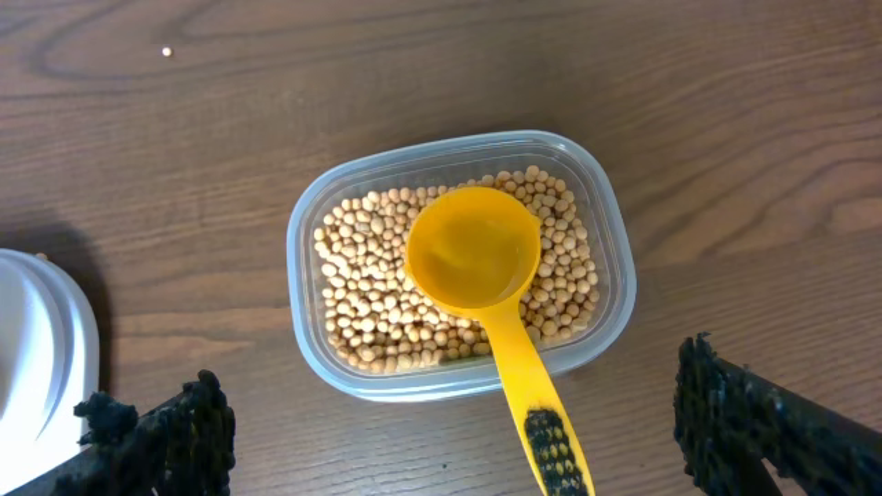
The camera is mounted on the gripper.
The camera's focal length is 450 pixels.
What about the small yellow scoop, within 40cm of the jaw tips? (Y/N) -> Y
